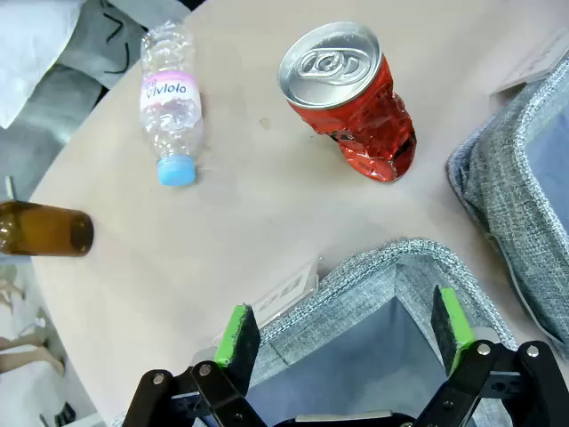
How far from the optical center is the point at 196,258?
278 millimetres

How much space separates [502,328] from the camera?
134mm

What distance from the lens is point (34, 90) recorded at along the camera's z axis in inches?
22.76

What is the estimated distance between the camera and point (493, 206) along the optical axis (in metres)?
0.159

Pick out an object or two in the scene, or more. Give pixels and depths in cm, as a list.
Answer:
- brown bottle [40, 229]: 24.9 cm

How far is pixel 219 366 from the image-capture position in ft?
0.316

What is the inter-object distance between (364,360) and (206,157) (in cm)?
21.9

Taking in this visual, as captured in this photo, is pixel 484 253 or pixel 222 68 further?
pixel 222 68

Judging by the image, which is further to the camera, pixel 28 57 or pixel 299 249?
pixel 28 57

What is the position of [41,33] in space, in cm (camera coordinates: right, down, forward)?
(-50.2, -38.2, 44.4)

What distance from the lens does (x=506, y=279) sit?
0.205 m

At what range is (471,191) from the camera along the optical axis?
197mm

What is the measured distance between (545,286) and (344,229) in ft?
0.496

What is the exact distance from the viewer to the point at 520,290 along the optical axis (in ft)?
0.537

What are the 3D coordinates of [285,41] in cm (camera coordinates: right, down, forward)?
(0.1, -16.8, 27.5)

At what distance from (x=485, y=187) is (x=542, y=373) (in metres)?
0.128

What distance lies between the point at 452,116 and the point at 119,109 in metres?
0.346

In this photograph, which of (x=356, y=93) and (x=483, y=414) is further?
(x=483, y=414)
